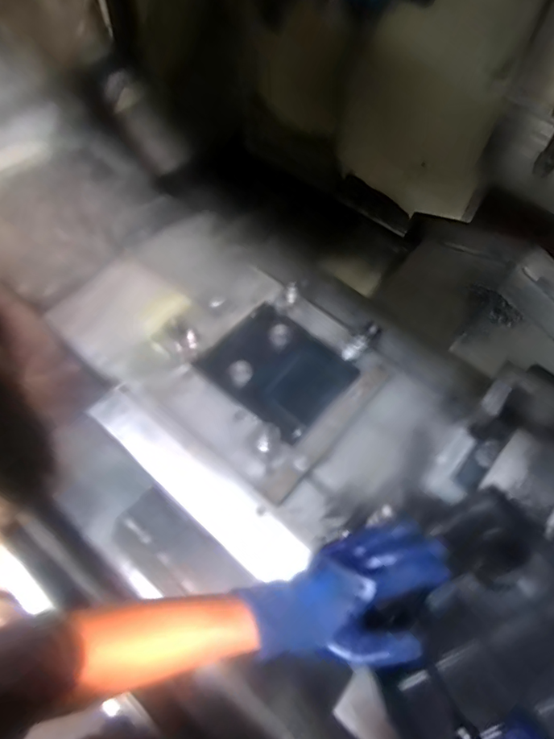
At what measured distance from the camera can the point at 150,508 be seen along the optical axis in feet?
3.616

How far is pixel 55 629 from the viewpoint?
36.4 centimetres

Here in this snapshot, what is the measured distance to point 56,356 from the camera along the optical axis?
5.226 ft

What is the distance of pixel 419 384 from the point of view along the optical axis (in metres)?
0.954

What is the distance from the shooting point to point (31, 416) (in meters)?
1.378

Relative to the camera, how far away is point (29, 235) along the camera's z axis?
4.619 ft

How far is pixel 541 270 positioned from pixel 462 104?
538 millimetres

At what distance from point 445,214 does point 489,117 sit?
309mm

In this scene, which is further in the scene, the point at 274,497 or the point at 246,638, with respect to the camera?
the point at 274,497

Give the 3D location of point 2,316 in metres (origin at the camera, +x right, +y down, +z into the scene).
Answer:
(-0.867, -0.167, 1.504)

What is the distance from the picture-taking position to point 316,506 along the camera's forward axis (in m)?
0.806

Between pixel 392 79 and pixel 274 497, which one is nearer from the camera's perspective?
pixel 274 497

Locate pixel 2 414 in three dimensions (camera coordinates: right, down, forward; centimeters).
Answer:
(-77.7, 12.6, 134.2)

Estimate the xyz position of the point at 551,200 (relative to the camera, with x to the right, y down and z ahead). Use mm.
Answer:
(780, -481, 1349)

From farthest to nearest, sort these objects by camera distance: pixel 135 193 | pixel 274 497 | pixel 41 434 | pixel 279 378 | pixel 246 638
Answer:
pixel 135 193 → pixel 41 434 → pixel 279 378 → pixel 274 497 → pixel 246 638

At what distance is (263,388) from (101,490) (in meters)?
0.611

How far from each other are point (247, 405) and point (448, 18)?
3.822 ft

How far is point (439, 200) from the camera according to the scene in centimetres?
154.9

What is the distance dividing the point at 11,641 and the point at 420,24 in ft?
5.216

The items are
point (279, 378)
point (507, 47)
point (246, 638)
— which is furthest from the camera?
point (507, 47)

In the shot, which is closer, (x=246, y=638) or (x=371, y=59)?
(x=246, y=638)

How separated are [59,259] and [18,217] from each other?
0.171m

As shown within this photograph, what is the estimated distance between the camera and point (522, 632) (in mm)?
419
